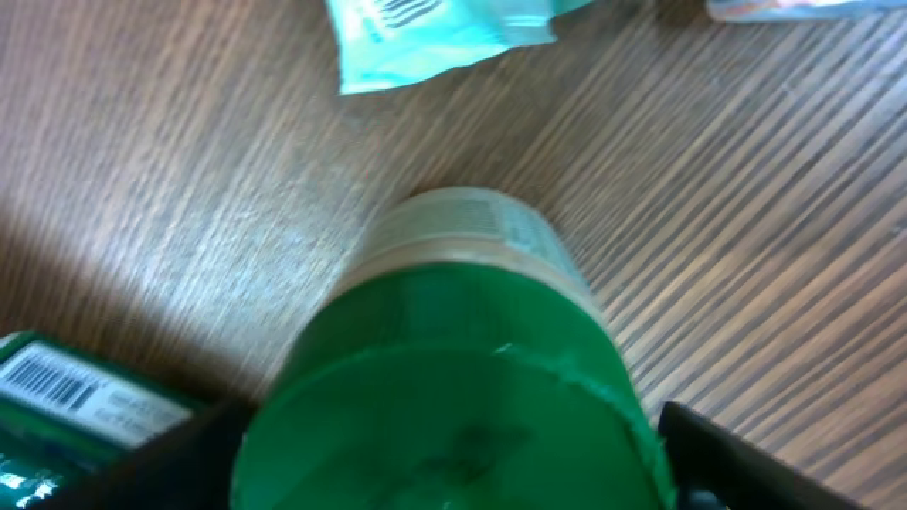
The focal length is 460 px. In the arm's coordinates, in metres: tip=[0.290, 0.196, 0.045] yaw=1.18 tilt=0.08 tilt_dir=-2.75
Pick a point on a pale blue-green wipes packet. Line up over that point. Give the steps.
Pale blue-green wipes packet: at (407, 40)
Going straight down, the gripper lands at: (459, 298)
Error right in the picture ≈ -0.011 m
Error up in the picture ≈ 0.074 m
Picture right, in the arm's axes = (cos(yaw), sin(yaw)) = (cos(1.18), sin(1.18)) = (0.381, 0.925)
Picture up, in the arm's axes = (-sin(yaw), cos(yaw)) = (-0.925, 0.381)
Move = error right * picture right + error up * picture up = -0.011 * (0.381, 0.925) + 0.074 * (-0.925, 0.381) = (-0.073, 0.018) m
Target = tip + move = (0.290, 0.196) + (-0.073, 0.018) = (0.217, 0.214) m
Length of the move = sqrt((-0.073)^2 + 0.018^2) = 0.075 m
Lined up to begin with (within 0.02 m)? 0.075 >= 0.02, so no
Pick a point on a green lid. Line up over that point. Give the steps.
Green lid: at (451, 404)
Going straight down, the gripper lands at: (459, 298)
Error right in the picture ≈ 0.002 m
Error up in the picture ≈ 0.028 m (as if seen from straight overhead; perspective puts the point's pixel below the landing spot)
Picture right, in the arm's axes = (cos(yaw), sin(yaw)) = (cos(1.18), sin(1.18)) = (0.381, 0.925)
Picture up, in the arm's axes = (-sin(yaw), cos(yaw)) = (-0.925, 0.381)
Move = error right * picture right + error up * picture up = 0.002 * (0.381, 0.925) + 0.028 * (-0.925, 0.381) = (-0.025, 0.013) m
Target = tip + move = (0.290, 0.196) + (-0.025, 0.013) = (0.265, 0.209) m
Length of the move = sqrt((-0.025)^2 + 0.013^2) = 0.028 m
Lined up to begin with (within 0.02 m)? 0.028 >= 0.02, so no
